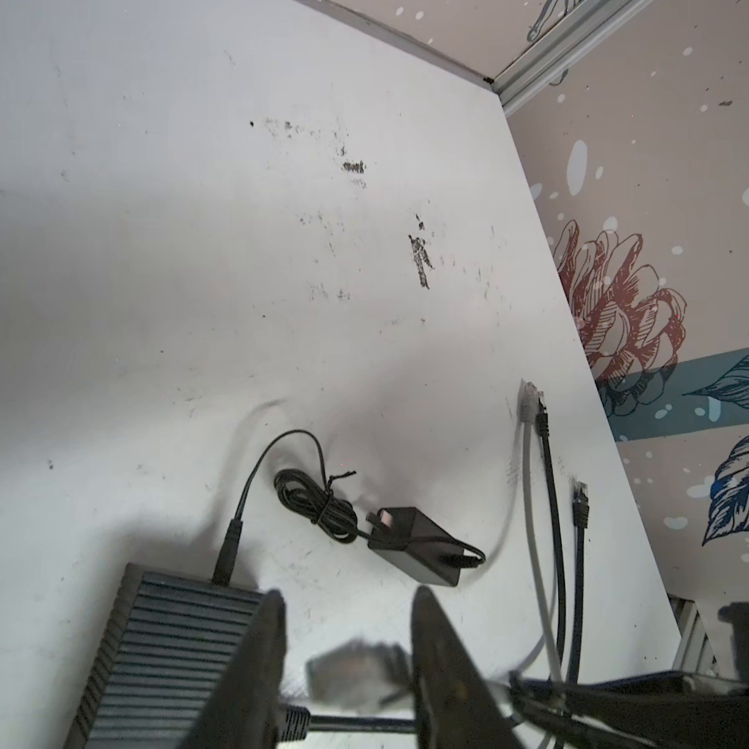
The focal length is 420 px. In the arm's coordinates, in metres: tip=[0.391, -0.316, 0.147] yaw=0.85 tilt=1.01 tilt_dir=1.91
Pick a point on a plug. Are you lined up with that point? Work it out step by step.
Plug: pixel (352, 668)
Where the gripper would land if lowered straight down: (181, 579)
Error right in the picture ≈ 0.112 m
Error up in the picture ≈ -0.050 m
Picture right, in the arm's axes = (cos(yaw), sin(yaw)) = (cos(0.85), sin(0.85)) = (0.660, 0.751)
Picture up, in the arm's axes = (-sin(yaw), cos(yaw)) = (-0.751, 0.660)
Move = error right × picture right + error up × picture up = 0.112 × (0.660, 0.751) + (-0.050) × (-0.751, 0.660) = (0.111, 0.051) m
Target = tip + move = (0.391, -0.316) + (0.111, 0.051) = (0.502, -0.265) m
Distance to move = √(0.111² + 0.051²) = 0.122 m
Lined up (within 0.02 m)? 0.122 ≥ 0.02, so no
